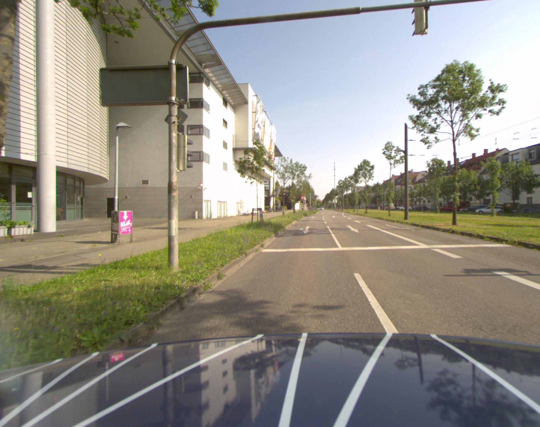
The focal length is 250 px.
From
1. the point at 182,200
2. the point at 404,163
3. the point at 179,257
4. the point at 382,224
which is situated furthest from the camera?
the point at 182,200

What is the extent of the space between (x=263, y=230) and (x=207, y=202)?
16.6 meters

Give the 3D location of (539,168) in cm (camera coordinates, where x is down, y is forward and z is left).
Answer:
(-799, 3793, -4815)

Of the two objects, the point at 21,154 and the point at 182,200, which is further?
the point at 182,200

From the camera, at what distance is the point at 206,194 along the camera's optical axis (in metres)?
29.2

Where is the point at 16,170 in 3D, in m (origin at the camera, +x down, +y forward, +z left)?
(-2.47, 16.44, 14.16)

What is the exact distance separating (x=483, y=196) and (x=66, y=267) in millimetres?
60843

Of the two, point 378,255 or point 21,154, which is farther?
point 21,154

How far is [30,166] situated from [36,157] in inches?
121

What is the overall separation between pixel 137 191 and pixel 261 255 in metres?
25.5

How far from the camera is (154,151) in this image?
1203 inches

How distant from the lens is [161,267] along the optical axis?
21.0 feet

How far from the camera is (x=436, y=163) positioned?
3582cm

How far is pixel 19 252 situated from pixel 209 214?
2065cm

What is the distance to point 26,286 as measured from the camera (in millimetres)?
4918

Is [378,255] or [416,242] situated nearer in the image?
[378,255]

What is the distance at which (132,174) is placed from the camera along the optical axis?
97.9 ft

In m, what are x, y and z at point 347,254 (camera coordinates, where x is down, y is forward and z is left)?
(1.37, 8.15, -2.66)

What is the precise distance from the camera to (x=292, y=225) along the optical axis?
22066 mm

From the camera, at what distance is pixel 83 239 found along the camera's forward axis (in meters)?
13.0

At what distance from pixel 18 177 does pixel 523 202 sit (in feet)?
222

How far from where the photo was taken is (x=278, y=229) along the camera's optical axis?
15.0 metres

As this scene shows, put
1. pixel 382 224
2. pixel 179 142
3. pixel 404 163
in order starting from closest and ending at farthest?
pixel 179 142
pixel 382 224
pixel 404 163
